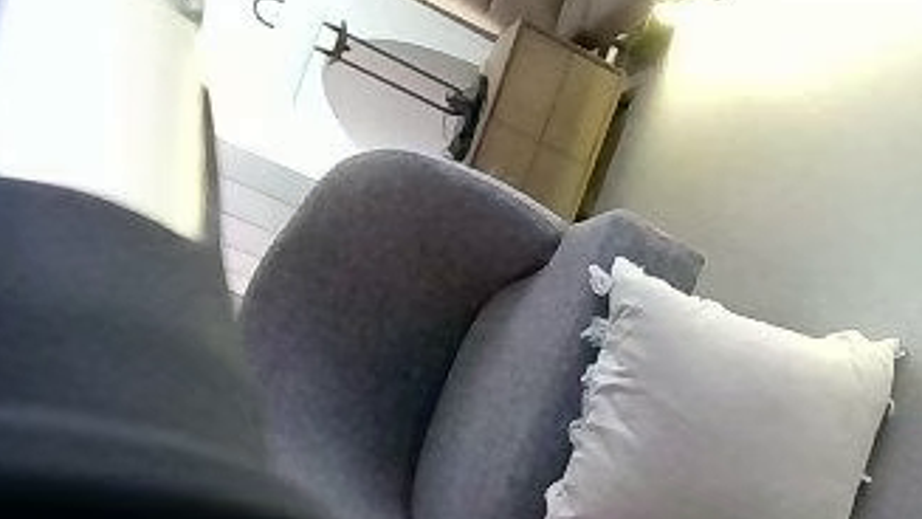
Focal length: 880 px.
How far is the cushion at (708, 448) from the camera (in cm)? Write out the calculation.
Actual size ≈ 35.4 cm
Opposite edges: (585, 411), (855, 493)
Size in pixels = √((855 - 585)² + (493 - 411)²) = 282 px
Depth = focal length · actual size / size in pixels = 880 · 35.4 / 282 = 110.5 cm
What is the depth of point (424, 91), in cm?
292.5
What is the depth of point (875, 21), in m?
1.60
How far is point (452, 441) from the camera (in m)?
1.41
